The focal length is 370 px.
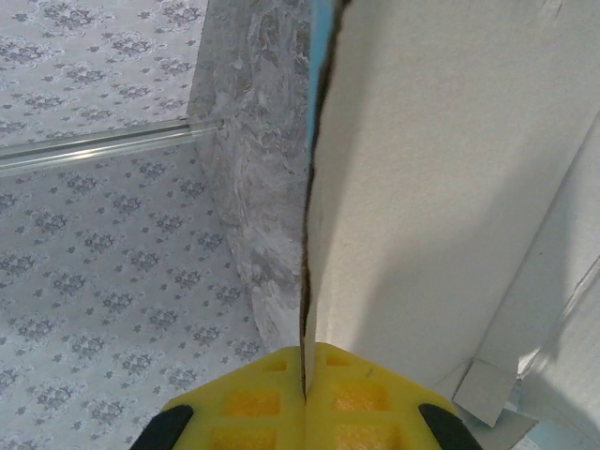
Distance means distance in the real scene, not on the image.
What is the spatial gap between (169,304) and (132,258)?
0.111 meters

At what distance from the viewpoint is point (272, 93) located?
1.262 feet

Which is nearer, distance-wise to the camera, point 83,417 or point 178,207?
point 83,417

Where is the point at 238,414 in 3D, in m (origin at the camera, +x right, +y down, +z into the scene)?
(-0.012, 0.036, 0.070)

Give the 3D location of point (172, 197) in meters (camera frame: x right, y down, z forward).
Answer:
(-0.263, -0.057, 0.744)

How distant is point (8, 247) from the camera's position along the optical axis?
0.624 m

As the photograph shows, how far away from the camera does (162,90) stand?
628mm

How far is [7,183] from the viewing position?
25.32 inches

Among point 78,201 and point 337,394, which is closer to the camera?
point 337,394

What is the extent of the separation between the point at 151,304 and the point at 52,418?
0.754 ft

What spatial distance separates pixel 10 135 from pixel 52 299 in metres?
0.284

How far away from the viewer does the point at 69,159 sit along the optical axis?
2.242 feet

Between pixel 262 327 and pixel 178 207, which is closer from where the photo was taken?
pixel 262 327

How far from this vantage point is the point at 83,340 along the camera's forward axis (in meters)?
0.634

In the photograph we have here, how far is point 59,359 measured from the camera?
0.616 meters

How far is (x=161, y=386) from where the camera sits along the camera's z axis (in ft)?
2.174

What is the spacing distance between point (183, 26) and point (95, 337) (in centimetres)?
53.2
